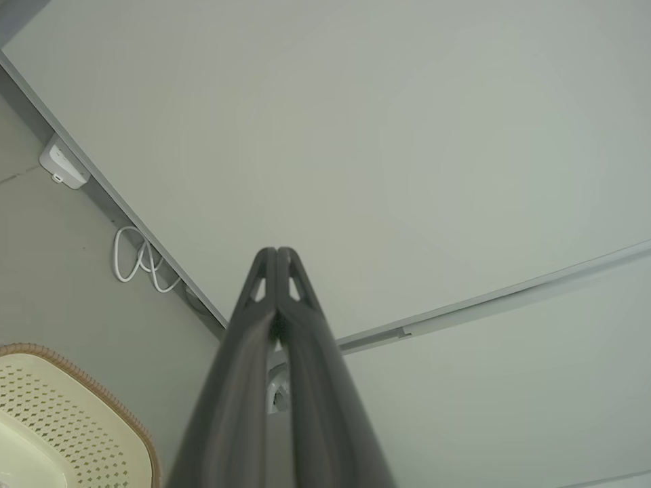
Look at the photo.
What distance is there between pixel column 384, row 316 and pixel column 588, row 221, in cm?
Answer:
48.8
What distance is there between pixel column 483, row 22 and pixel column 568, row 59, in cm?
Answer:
16.5
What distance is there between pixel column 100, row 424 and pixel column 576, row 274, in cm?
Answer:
99.5
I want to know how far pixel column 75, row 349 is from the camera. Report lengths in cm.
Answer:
53.0
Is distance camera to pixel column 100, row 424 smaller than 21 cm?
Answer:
no
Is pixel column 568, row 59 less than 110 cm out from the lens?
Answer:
yes
